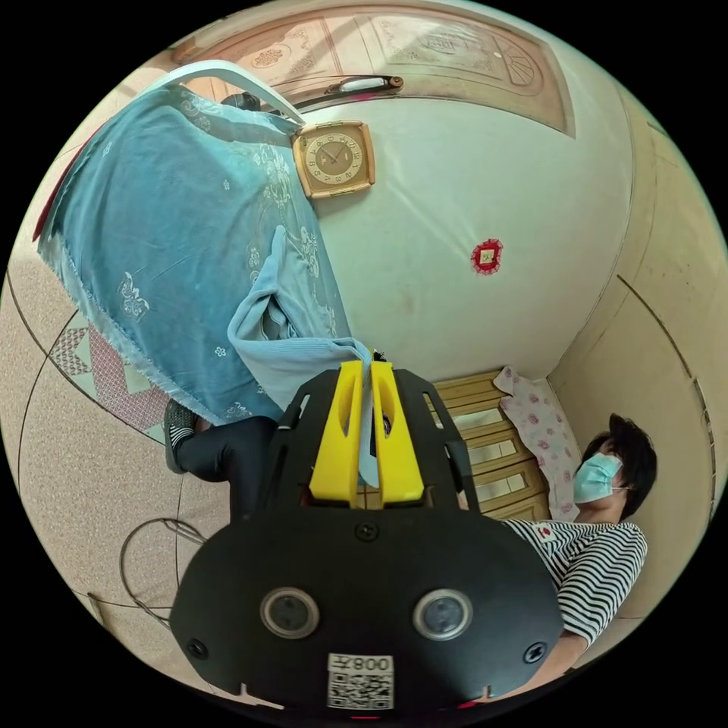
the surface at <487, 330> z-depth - 6.7 ft.
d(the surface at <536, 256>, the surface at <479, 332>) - 3.2 ft.
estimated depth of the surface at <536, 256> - 4.4 ft.
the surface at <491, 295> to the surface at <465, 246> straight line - 1.9 ft.
